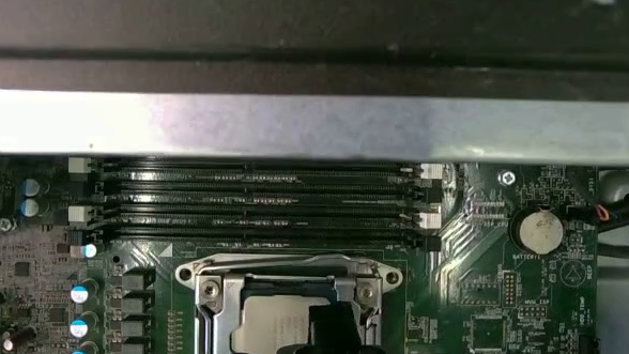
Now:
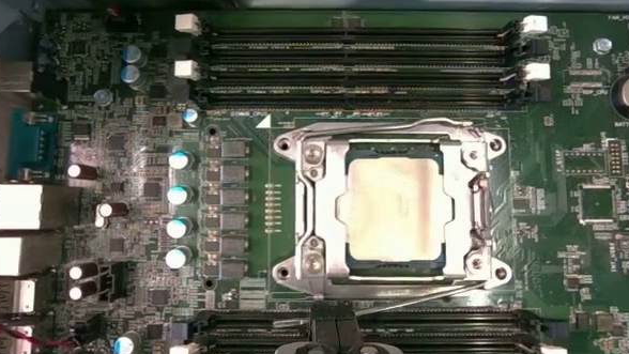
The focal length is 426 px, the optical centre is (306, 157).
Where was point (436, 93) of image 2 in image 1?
[336, 226]
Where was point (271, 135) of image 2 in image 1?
[172, 264]
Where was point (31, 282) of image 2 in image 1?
out of view
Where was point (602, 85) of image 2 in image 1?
[504, 216]
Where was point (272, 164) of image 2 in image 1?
[174, 292]
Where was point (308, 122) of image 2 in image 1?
[209, 252]
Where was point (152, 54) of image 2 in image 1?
[55, 180]
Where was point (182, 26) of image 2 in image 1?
[75, 170]
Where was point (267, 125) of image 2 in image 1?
[170, 254]
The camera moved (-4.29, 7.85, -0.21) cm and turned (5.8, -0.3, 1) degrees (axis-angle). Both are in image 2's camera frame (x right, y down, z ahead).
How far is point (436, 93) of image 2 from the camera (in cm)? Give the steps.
Same point in image 1: (336, 226)
Lens distortion: small
Without the rotation = (336, 226) rotated by (-5.8, 0.3, -1) degrees = (341, 271)
Shift in y = 271 - 93 = 178 px
Pixels from centre = 271 - 157 = 114 px
Depth = (focal length * move down - pixels from centre * move ahead) / shift = (426 * 7.85 - 114 * (-0.21)) / 178 = (3344.1 - (-23.94)) / 178 = 3368.04 / 178 = 18.9 cm
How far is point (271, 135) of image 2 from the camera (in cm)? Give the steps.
Same point in image 1: (172, 264)
Lens distortion: small
Without the rotation = (172, 264) rotated by (-5.8, 0.3, -1) degrees = (173, 313)
Shift in y = 313 - 135 = 178 px
Pixels from centre = 313 - 157 = 156 px
Depth = (focal length * move down - pixels from centre * move ahead) / shift = (426 * 7.85 - 156 * (-0.21)) / 178 = (3344.1 - (-32.76)) / 178 = 3376.86 / 178 = 19.0 cm
